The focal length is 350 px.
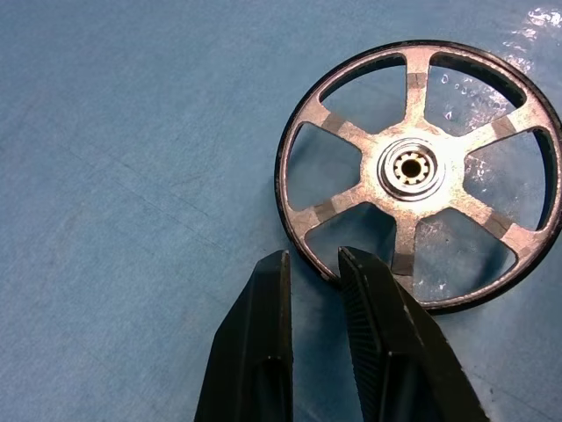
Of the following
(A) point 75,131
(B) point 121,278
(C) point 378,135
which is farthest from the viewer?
(A) point 75,131

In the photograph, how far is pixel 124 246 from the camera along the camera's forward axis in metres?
0.13

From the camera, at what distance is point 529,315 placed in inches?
4.23

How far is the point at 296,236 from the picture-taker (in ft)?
0.36

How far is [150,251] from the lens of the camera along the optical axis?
0.420 feet

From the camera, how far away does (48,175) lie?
5.68 inches

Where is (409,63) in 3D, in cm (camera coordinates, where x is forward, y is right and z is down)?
(10.2, 3.8, -4.5)

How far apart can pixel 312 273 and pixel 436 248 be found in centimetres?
4.3

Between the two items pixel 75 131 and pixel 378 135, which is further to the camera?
pixel 75 131

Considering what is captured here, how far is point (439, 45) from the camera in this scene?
9.9cm

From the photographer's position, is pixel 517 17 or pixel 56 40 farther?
pixel 56 40

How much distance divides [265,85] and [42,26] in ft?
0.42

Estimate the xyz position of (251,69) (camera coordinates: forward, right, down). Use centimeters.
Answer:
(15.0, -1.3, -6.3)

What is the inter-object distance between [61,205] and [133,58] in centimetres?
7.6

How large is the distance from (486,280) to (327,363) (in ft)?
0.19

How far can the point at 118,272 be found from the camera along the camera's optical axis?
12.7 centimetres

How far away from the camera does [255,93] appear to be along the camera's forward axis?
14.6 cm

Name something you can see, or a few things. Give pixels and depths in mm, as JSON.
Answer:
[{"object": "spoked rotor", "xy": [421, 171], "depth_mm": 99}]
